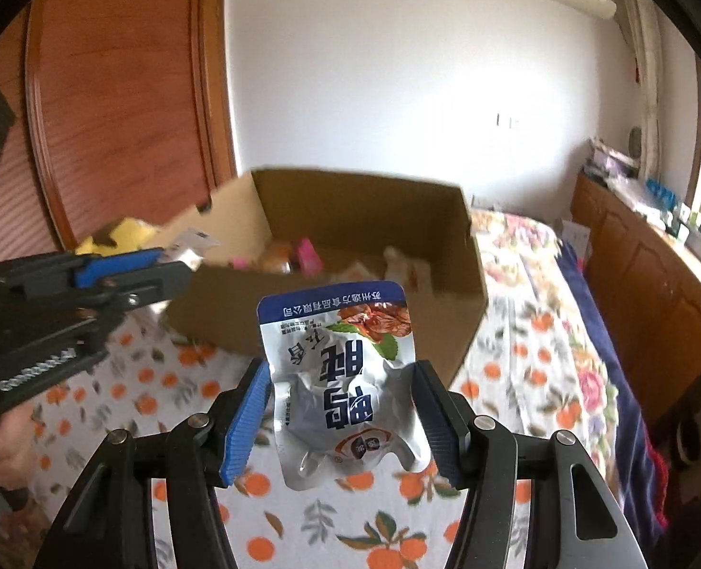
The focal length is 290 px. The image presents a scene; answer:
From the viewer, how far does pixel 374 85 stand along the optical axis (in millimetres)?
1551

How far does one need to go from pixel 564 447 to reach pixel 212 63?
2292 millimetres

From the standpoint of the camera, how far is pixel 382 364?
0.111 meters

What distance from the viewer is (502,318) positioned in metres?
0.331

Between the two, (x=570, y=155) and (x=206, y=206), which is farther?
(x=570, y=155)

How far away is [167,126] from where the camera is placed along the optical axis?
77.4 cm

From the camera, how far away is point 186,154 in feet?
2.999

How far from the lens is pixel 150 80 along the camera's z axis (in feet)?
2.026

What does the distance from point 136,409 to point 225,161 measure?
6.925 ft

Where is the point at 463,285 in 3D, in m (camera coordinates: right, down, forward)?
(0.108, 0.001, 0.268)

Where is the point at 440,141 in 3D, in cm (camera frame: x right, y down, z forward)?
(58.7, -92.9, 168.0)

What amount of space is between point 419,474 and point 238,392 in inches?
7.15

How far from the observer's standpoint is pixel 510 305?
350mm

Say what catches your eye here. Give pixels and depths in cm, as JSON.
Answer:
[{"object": "orange-print bed cover", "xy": [382, 535], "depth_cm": 15.4}, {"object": "wider silver-and-blue pouch", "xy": [348, 383], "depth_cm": 10.2}]

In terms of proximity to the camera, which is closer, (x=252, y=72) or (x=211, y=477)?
(x=211, y=477)

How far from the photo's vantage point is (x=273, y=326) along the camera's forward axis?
0.124 metres

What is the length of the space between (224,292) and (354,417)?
0.178 metres

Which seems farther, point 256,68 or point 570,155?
point 256,68
